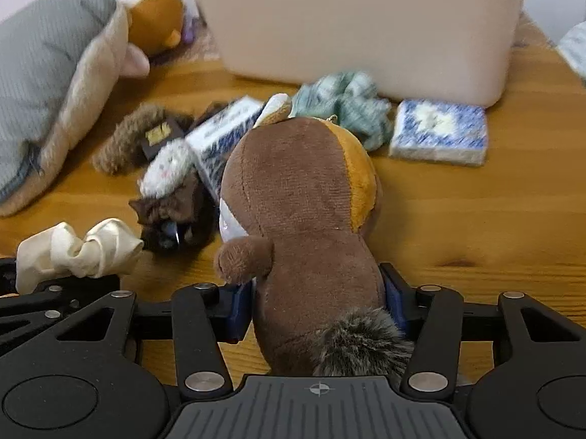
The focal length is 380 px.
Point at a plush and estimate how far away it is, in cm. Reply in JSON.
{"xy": [306, 203], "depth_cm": 12.3}
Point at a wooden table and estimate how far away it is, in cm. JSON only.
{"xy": [524, 213], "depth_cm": 21.0}
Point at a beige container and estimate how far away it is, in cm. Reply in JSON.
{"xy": [371, 21], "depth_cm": 24.9}
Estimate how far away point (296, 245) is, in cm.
11.7
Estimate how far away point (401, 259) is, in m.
0.203
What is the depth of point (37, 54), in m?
0.278
